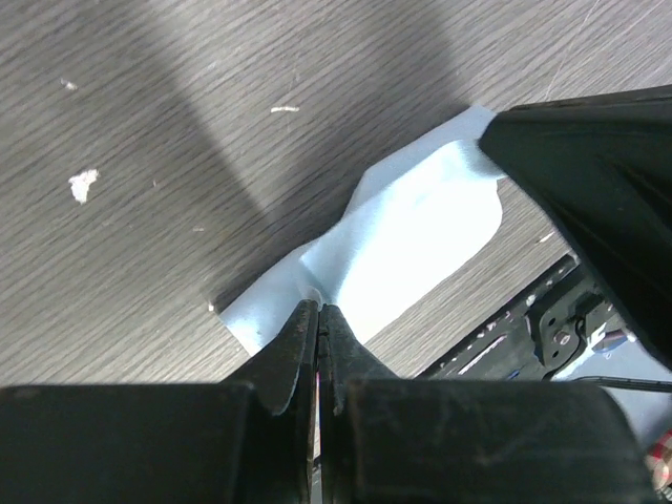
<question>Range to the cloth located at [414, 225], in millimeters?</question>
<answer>Roughly 177 millimeters.</answer>
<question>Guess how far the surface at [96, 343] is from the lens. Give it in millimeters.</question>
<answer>I'd estimate 152 millimeters.</answer>
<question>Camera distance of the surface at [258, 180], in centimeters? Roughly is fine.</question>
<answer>Maybe 15 centimeters.</answer>
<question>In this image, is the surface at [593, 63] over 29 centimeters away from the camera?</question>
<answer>No.</answer>
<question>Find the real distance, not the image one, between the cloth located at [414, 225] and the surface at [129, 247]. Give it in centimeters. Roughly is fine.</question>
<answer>Looks like 10 centimeters.</answer>
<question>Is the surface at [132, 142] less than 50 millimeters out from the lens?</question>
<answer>No.</answer>
